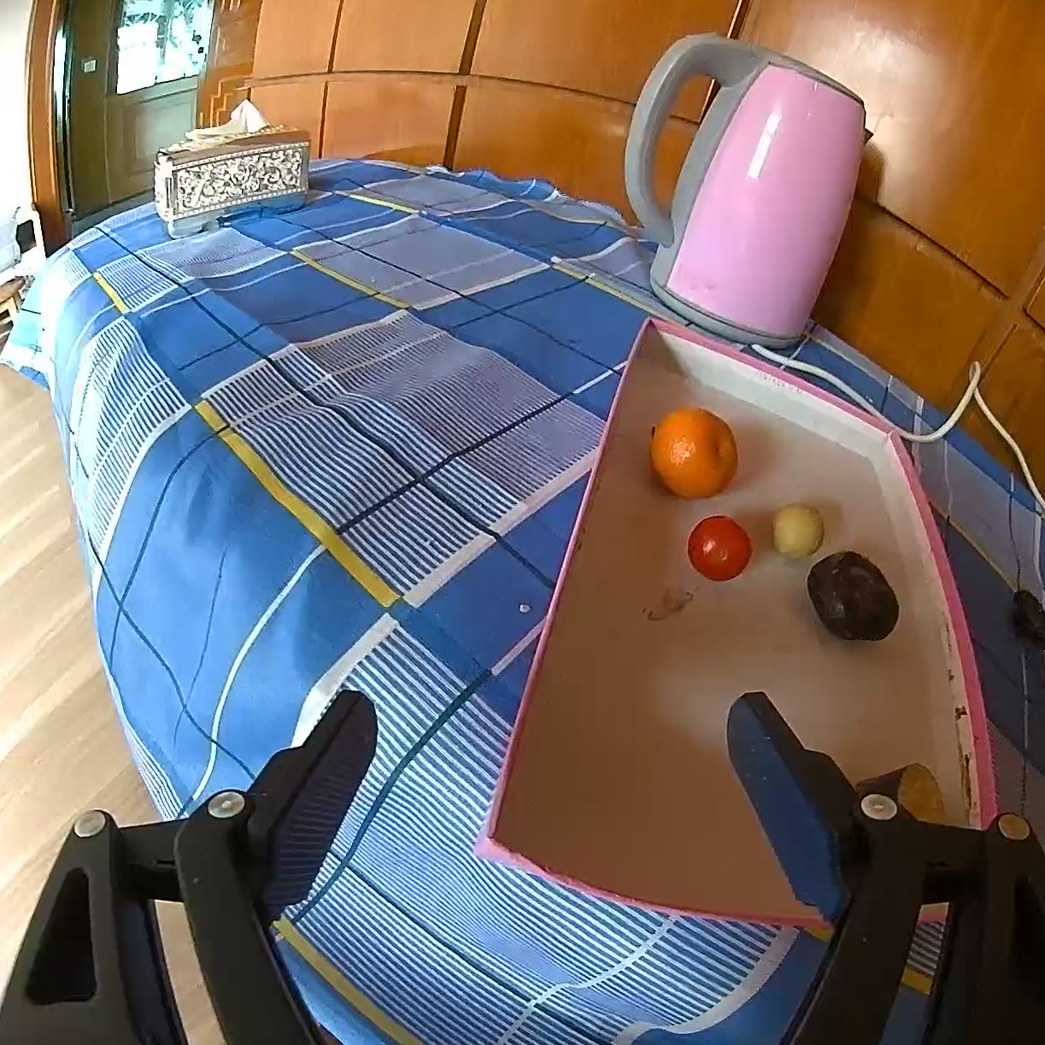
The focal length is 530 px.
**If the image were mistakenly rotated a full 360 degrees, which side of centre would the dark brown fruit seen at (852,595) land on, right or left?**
right

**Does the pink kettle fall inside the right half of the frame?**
yes

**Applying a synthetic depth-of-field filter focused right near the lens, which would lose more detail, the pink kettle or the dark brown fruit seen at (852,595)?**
the pink kettle

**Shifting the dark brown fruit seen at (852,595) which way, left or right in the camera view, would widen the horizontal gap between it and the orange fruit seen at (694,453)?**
right

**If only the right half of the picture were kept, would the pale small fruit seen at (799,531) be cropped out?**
no

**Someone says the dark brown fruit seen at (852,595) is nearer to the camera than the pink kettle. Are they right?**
yes

